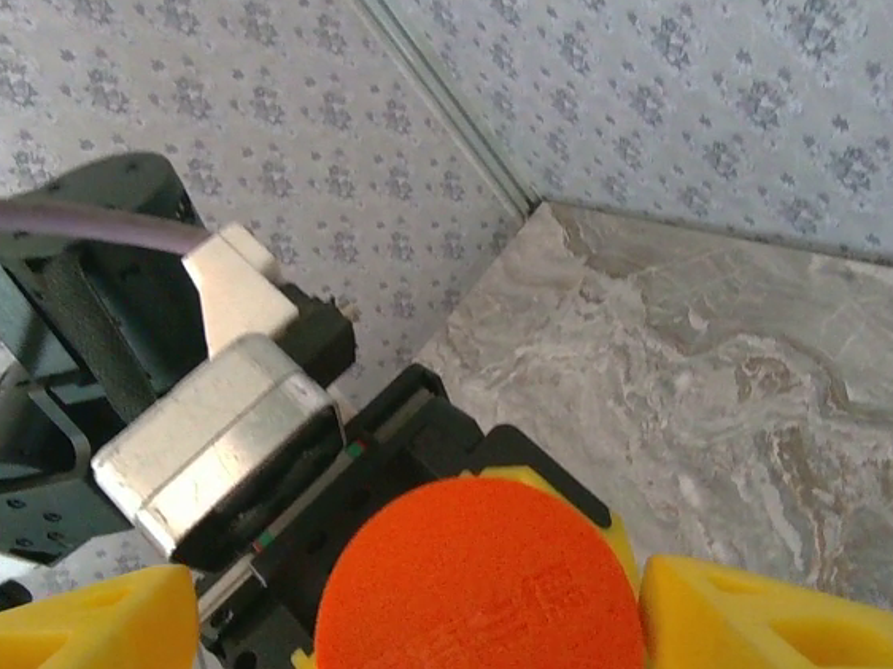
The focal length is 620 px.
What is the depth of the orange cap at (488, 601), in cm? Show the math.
Physical size ≈ 4.6 cm
Edge pixels: (321, 601), (637, 601)
Apparent size = 637 − 321 = 316 px
Depth = focal length × physical size / apparent size = 620 × 4.6 / 316 = 9.0 cm
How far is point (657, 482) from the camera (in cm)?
54.4
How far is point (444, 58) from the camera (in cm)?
77.9
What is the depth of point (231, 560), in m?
0.139
